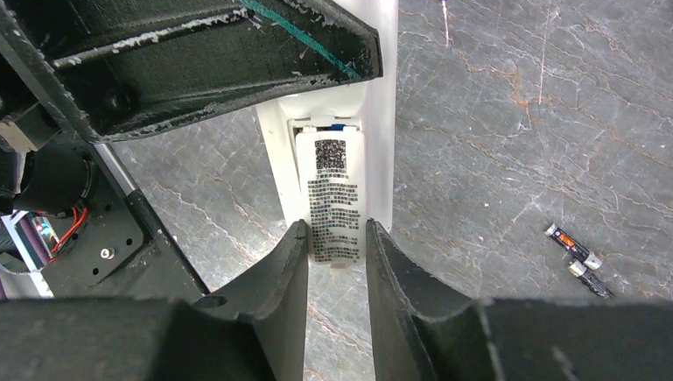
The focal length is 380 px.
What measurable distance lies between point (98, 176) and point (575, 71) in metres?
0.422

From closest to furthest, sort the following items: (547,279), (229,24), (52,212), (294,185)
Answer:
(229,24) → (294,185) → (547,279) → (52,212)

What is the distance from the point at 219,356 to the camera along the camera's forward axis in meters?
0.048

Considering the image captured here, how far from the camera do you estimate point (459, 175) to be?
299 millimetres

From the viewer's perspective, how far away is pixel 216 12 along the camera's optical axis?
93mm

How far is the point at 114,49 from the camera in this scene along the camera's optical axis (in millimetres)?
95

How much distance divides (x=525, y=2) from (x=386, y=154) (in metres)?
0.263

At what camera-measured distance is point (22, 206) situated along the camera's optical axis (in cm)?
30.2

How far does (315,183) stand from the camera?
13.5cm

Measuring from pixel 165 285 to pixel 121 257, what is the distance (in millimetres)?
47

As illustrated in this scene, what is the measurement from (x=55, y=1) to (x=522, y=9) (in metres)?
0.333

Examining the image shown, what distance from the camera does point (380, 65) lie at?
103 mm

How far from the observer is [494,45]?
31.1 centimetres

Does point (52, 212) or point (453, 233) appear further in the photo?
point (52, 212)

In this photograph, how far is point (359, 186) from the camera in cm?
13.5

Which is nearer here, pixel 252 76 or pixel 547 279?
pixel 252 76

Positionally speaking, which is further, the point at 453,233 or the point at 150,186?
the point at 150,186

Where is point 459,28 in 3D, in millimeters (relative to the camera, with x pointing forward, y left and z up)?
(319, -105, 139)

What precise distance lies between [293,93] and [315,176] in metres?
0.035

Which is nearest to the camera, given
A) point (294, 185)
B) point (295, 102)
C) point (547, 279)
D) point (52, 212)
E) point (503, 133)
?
point (295, 102)

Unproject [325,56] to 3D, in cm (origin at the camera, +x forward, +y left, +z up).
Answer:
(10.0, 0.3, 3.6)

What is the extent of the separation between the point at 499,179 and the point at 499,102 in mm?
64

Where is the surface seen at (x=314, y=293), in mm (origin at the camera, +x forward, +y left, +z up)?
(305, 17, -83)
